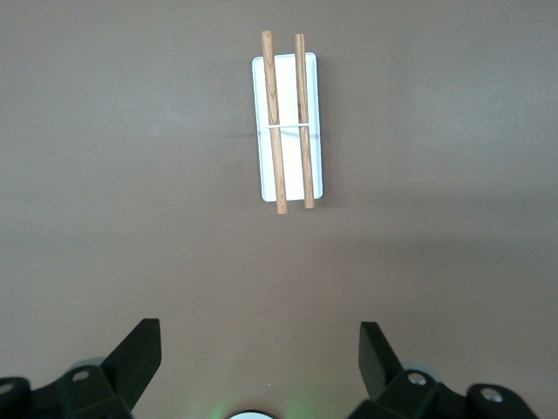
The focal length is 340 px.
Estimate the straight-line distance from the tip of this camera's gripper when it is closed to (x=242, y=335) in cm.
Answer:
52.7

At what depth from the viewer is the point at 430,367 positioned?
64.9 cm

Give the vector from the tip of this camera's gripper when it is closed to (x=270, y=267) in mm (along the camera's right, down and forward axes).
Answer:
(-10, 38, 464)

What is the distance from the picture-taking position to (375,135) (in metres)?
0.574

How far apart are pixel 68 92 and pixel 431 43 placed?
2.035 ft

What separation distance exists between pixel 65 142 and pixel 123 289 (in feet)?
0.951

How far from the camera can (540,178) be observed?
0.573 meters

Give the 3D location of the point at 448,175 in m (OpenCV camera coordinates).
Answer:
(0.288, -0.066, 0.580)

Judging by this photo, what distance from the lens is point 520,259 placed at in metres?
0.601

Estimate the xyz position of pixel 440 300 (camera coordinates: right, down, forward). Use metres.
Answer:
(0.295, 0.162, 0.623)

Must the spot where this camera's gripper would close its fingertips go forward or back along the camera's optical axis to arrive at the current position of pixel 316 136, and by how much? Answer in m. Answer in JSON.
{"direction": "forward", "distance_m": 0.412}

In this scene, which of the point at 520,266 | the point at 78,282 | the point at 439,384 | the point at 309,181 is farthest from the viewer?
the point at 78,282

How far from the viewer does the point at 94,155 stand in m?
0.605

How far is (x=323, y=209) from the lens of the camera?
60.3 cm

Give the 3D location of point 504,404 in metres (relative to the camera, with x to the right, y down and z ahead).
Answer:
(0.061, 0.052, 0.091)

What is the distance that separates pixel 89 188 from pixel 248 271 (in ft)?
1.087

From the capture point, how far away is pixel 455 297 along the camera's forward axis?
62.1 centimetres

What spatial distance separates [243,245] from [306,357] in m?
0.254

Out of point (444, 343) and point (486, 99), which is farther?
point (444, 343)

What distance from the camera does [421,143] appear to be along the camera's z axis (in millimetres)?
573

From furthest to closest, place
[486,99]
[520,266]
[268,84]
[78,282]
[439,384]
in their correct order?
[78,282] → [520,266] → [486,99] → [268,84] → [439,384]

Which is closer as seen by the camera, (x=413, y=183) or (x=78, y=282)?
(x=413, y=183)

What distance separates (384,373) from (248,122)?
52.0 cm

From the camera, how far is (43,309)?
2.185 feet

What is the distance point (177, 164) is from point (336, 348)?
45.8 centimetres

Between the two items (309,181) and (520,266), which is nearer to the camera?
(309,181)

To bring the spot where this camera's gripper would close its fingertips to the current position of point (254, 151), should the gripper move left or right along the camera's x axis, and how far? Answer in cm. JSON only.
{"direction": "left", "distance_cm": 3.8}
